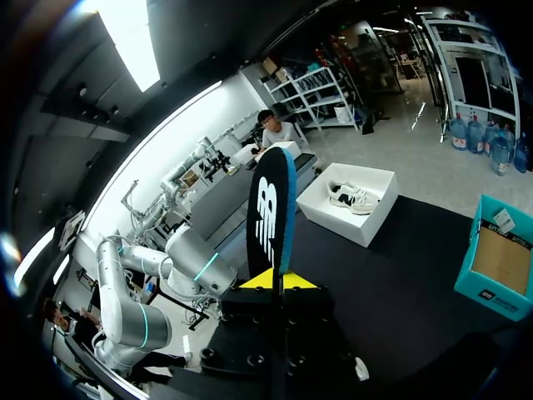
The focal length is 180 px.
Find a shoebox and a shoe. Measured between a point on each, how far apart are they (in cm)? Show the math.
Shoebox: at (358, 228), depth ≈ 54.5 cm
Shoe: at (346, 195), depth ≈ 76.6 cm
Offset in the image plane ≈ 13.3 cm
Depth offset = 76.6 - 54.5 = 22.1 cm
Straight-line distance = √(offset in the image plane² + depth offset²) = √(13.3² + 22.1²) = 25.8 cm
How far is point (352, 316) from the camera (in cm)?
45.3
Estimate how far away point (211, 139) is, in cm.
408.0
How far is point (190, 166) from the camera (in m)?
1.367
